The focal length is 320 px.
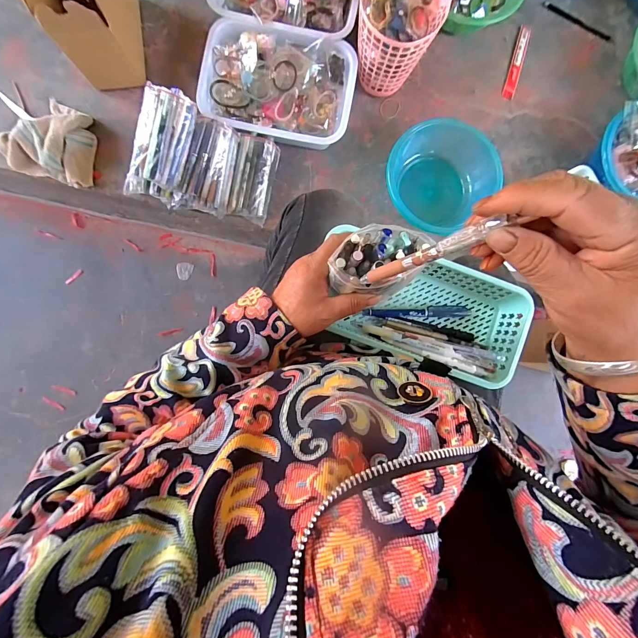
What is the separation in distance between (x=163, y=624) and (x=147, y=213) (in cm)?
78.6

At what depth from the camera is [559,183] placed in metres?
0.154

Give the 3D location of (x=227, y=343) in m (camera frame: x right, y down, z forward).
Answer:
(-0.087, 0.023, 0.303)

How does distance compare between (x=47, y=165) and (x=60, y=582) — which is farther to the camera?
(x=47, y=165)

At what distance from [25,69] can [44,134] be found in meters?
0.186

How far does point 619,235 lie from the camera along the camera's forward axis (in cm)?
14.9

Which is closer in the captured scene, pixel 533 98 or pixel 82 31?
pixel 82 31

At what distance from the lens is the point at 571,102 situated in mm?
758

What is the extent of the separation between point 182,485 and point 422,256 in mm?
203

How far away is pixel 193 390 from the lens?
0.965 ft

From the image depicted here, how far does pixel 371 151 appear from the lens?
0.694 m

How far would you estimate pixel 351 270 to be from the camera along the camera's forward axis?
29.1 centimetres

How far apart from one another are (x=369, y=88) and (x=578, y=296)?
2.288 feet

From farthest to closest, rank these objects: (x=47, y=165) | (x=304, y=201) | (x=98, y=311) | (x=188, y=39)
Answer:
(x=98, y=311) → (x=188, y=39) → (x=47, y=165) → (x=304, y=201)

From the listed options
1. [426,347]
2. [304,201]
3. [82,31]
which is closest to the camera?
[426,347]

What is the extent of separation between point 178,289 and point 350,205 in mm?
575

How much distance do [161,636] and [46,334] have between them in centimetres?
94.3

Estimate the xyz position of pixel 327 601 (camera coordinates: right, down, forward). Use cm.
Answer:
(0.3, 10.1, 11.3)

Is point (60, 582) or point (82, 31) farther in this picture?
point (82, 31)

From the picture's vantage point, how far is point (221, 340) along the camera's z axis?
0.990ft

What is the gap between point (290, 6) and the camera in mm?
618

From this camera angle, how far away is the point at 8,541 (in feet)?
0.543

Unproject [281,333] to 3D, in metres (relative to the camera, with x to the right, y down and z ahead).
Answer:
(-0.036, 0.014, 0.303)
